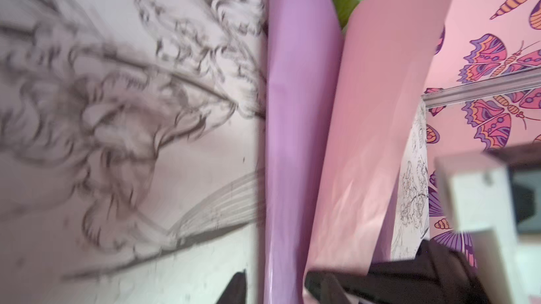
<question>I want to touch the pink paper near x=395, y=25. How should I move, in my own frame?
(a) 7 cm to the left; 10 cm down; 9 cm forward
(b) 7 cm to the left; 10 cm up; 9 cm forward
(c) 7 cm to the right; 10 cm up; 9 cm forward
(d) 7 cm to the right; 10 cm down; 9 cm forward</question>
<answer>c</answer>
<question>How far forward along the gripper's axis does the lilac paper near x=305, y=36 sit relative to the gripper's fingertips?
(a) 7 cm
(b) 26 cm
(c) 14 cm</question>
<answer>c</answer>
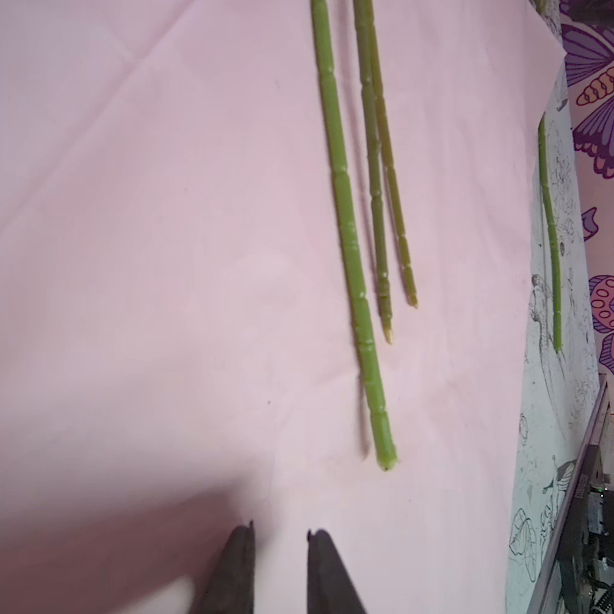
<question>I want to touch the stem near x=343, y=196. How should I move, in my own frame?
(a) 2 cm to the right; 6 cm up; 7 cm forward
(b) 2 cm to the left; 6 cm up; 7 cm forward
(c) 2 cm to the right; 6 cm down; 7 cm forward
(d) 2 cm to the left; 6 cm down; 7 cm forward</question>
<answer>a</answer>
